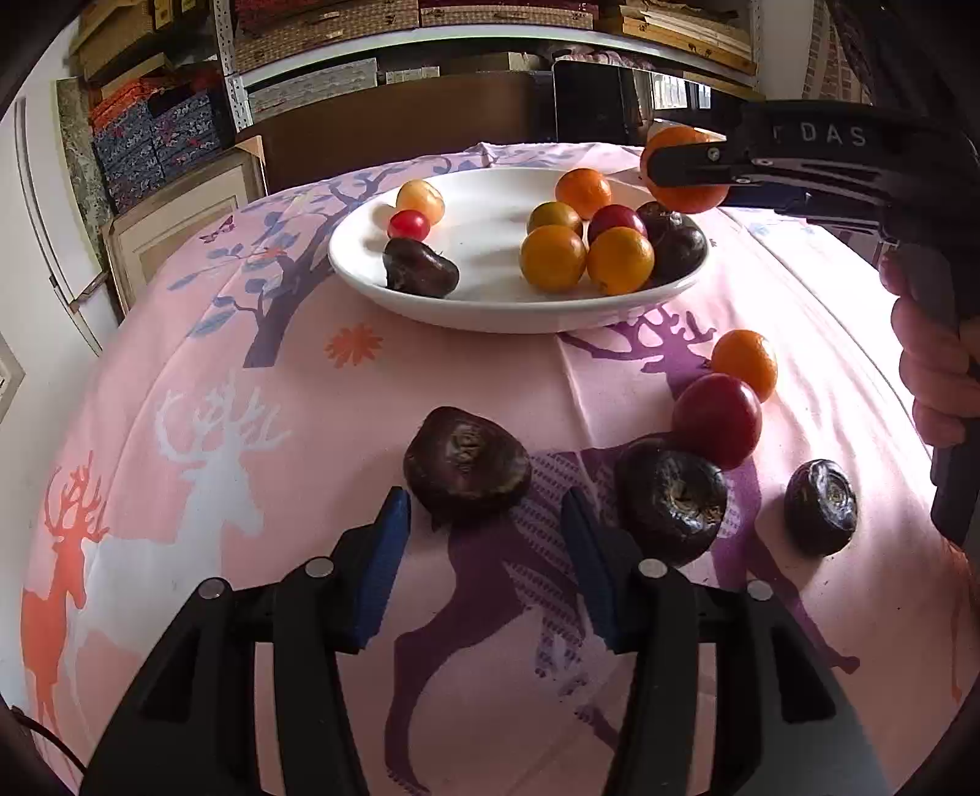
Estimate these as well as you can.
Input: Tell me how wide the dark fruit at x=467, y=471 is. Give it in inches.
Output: 1.5 inches
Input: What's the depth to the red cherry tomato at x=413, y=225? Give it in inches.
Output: 9.5 inches
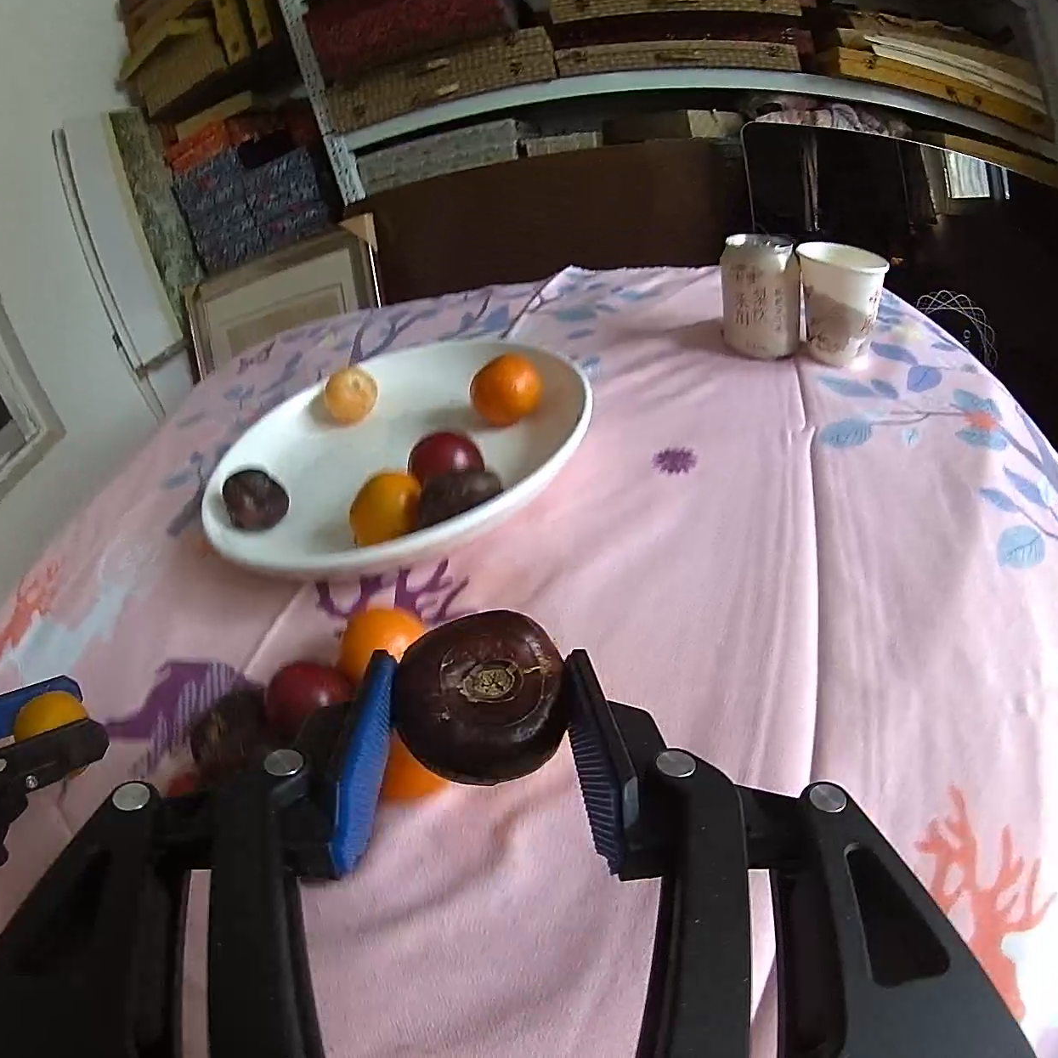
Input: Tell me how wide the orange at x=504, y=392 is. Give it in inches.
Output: 1.8 inches
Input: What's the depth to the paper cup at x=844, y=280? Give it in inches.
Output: 10.4 inches
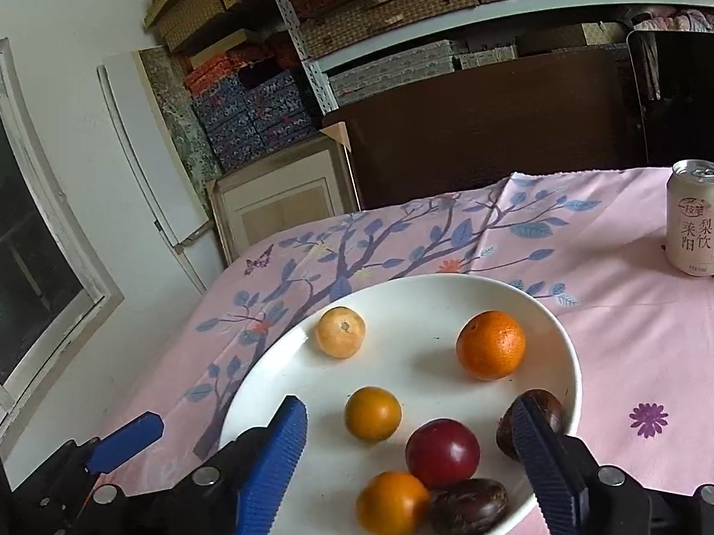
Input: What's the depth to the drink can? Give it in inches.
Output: 8.6 inches
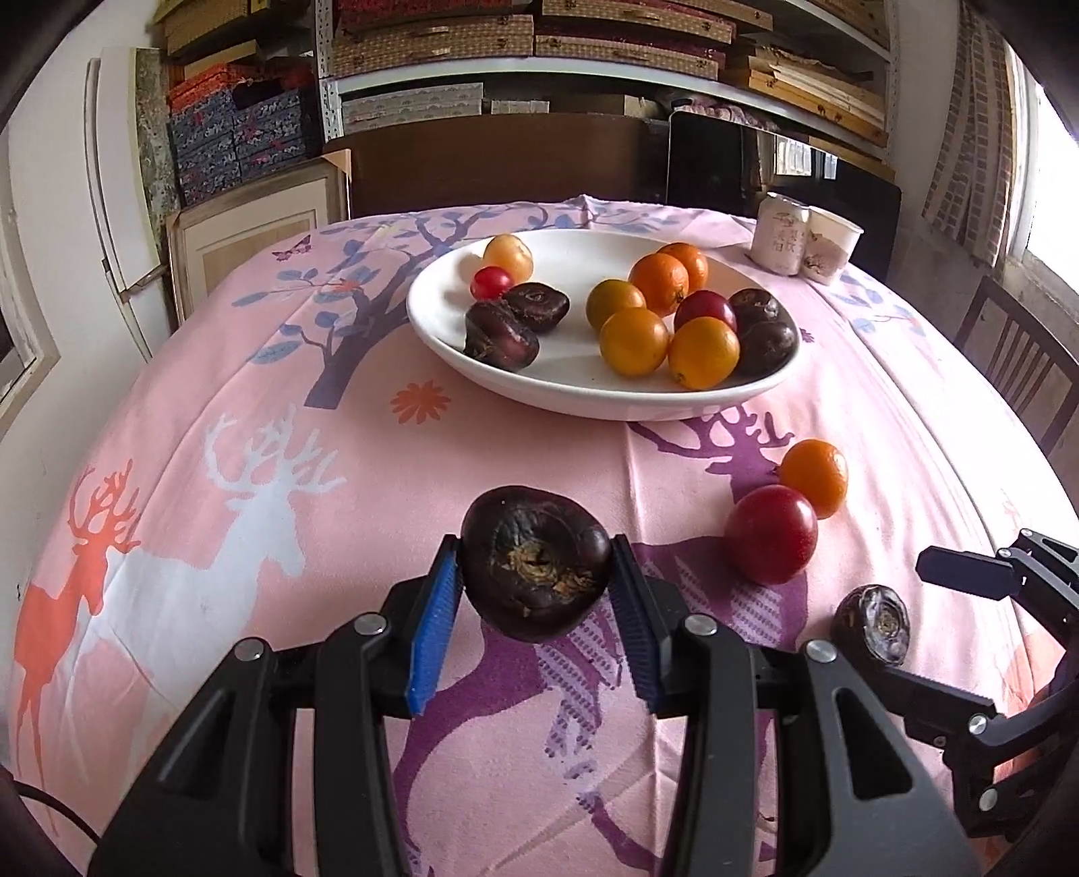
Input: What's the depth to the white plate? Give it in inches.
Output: 13.2 inches
